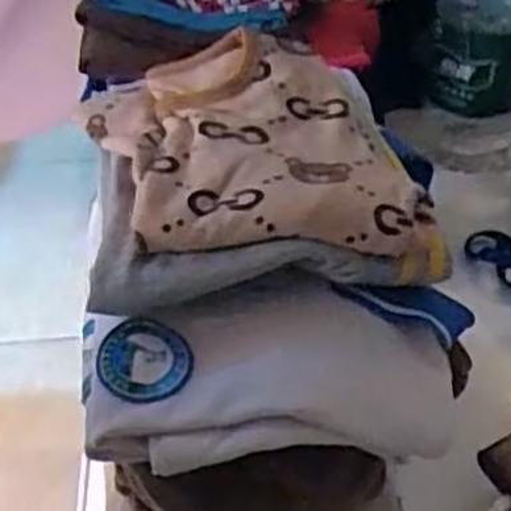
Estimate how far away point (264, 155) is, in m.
0.540
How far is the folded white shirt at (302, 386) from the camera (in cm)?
50.5
